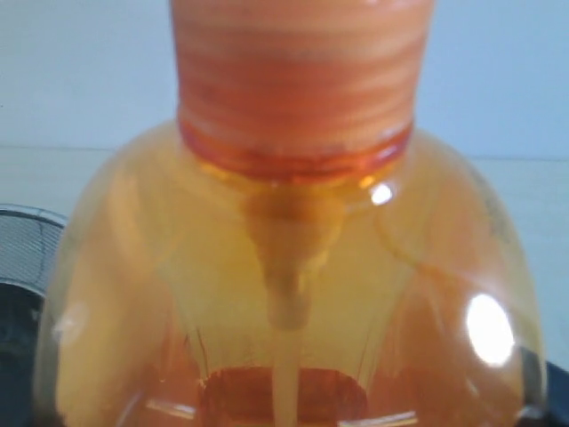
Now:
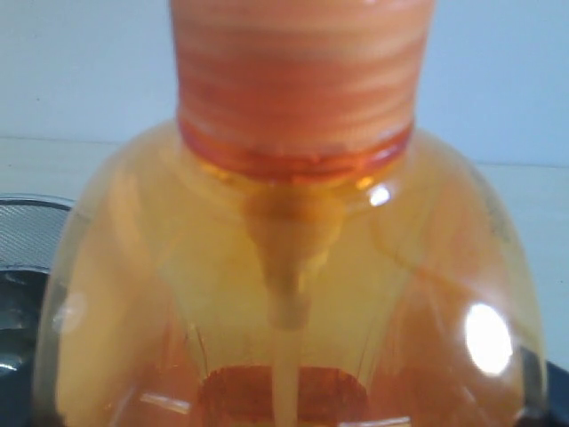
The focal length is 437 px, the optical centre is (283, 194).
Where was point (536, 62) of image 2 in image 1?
[497, 59]
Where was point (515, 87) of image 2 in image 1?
[478, 84]
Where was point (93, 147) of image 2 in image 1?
[61, 153]
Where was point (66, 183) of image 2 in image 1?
[33, 191]
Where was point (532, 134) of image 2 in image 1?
[497, 130]
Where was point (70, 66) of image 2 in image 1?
[34, 72]
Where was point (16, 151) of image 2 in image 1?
out of view
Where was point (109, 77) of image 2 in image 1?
[75, 83]
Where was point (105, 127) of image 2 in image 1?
[73, 133]
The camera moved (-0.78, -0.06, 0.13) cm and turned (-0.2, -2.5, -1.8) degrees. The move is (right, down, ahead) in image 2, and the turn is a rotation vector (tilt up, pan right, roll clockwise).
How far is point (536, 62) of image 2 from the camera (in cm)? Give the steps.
Same point in image 1: (497, 59)
Lens distortion: small
Without the rotation = (497, 59) rotated by (0.2, 2.5, 1.8) degrees = (526, 61)
Shift in x = 526 - 536 = -10 px
Pixels from centre = 526 - 283 = 243 px
Depth = (focal length · move right - pixels from centre · move ahead) / shift = (437 · (-0.78) - 243 · 0.13) / (-10) = (-340.86 - 31.59) / (-10) = -372.45 / (-10) = 37.2 cm
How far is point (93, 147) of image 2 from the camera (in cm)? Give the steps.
Same point in image 1: (61, 153)
Lens distortion: small
Without the rotation = (61, 153) rotated by (0.2, 2.5, 1.8) degrees = (86, 146)
Shift in x = 86 - 93 = -7 px, too small to triangulate
Depth ≈ 45.6 cm
